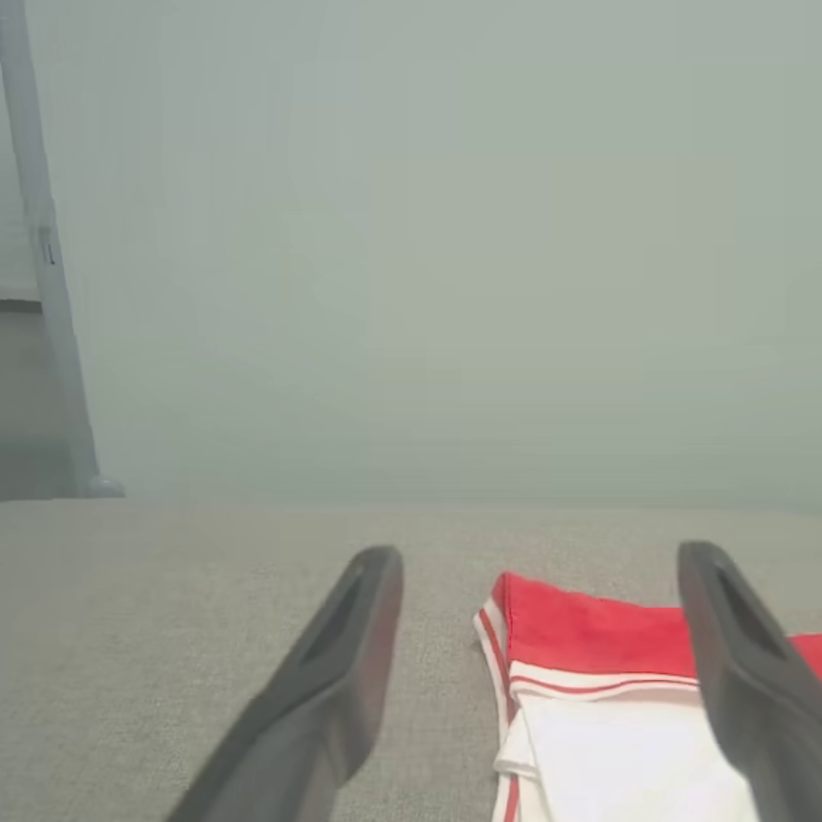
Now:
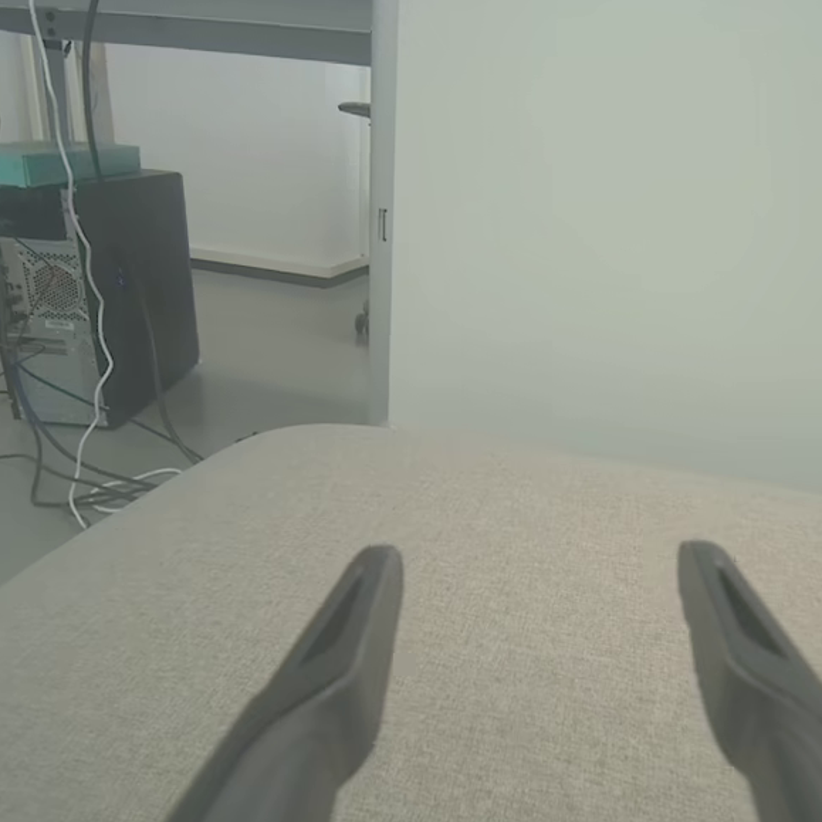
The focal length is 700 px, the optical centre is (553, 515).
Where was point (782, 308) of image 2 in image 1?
[524, 307]
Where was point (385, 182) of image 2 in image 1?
[37, 195]
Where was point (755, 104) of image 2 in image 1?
[459, 90]
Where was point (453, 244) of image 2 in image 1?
[139, 264]
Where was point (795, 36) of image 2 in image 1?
[490, 15]
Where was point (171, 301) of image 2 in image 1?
out of view
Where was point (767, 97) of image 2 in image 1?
[470, 82]
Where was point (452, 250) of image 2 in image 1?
[139, 270]
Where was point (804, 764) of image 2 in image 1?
on the gripper
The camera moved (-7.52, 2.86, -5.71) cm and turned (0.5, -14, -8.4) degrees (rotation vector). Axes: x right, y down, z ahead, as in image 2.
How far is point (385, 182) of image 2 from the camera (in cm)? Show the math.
Match in image 1: (37, 195)
Lens distortion: too large to triangulate
Depth by eye ≈ 78.0 cm
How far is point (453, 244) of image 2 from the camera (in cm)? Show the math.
Match in image 1: (139, 264)
Lens distortion: too large to triangulate
Depth by eye ≈ 80.7 cm
